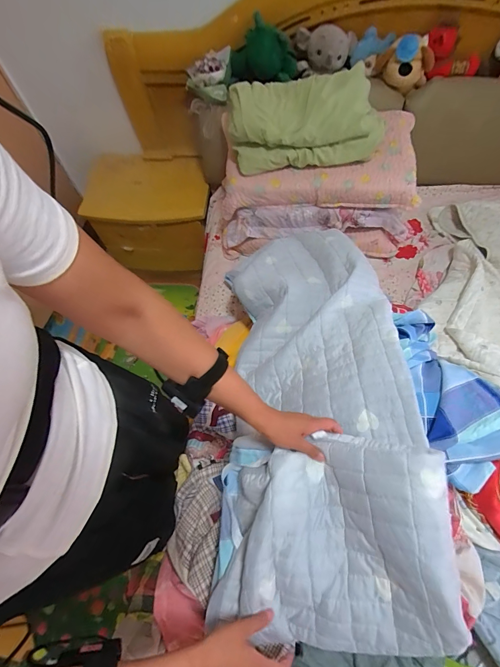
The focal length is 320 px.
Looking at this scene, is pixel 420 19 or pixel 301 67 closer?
pixel 420 19

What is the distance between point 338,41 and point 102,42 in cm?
91.5

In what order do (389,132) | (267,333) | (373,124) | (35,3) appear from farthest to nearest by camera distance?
(35,3), (389,132), (373,124), (267,333)

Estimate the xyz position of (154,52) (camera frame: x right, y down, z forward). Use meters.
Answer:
(-0.352, -1.061, 1.351)

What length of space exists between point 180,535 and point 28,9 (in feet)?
5.72

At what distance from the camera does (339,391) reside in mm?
606

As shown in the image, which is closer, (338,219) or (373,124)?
(373,124)

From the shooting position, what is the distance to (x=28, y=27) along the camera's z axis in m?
1.27

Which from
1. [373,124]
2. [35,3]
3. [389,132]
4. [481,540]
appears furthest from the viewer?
[35,3]

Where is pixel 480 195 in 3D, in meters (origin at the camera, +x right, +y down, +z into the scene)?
(0.972, -0.571, 1.315)

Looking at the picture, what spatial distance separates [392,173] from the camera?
40.98 inches

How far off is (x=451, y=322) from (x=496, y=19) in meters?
1.01

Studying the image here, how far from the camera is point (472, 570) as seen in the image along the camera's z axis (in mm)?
490

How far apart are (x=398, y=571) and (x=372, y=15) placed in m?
1.59

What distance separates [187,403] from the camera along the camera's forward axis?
1.614ft

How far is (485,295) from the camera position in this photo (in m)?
0.96

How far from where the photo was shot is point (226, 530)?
0.57 m

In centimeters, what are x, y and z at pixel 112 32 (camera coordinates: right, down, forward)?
(-50.6, -112.0, 134.9)

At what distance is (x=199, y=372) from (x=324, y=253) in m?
0.68

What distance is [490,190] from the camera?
1315 mm

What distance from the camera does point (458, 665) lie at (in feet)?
1.77

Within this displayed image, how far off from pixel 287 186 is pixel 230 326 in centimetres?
49.1
